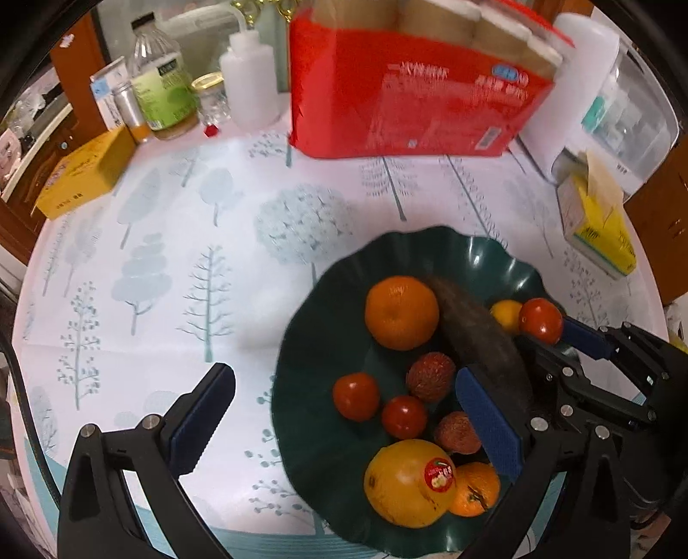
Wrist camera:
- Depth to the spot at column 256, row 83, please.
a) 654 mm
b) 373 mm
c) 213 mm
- c) 213 mm
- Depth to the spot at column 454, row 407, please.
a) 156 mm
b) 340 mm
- a) 156 mm
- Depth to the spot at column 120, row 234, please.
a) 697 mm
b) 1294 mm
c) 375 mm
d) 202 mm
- d) 202 mm
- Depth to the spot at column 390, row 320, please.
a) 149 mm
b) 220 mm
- a) 149 mm
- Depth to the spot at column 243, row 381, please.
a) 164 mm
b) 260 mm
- a) 164 mm
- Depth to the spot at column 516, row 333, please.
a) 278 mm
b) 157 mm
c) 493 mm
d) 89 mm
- b) 157 mm
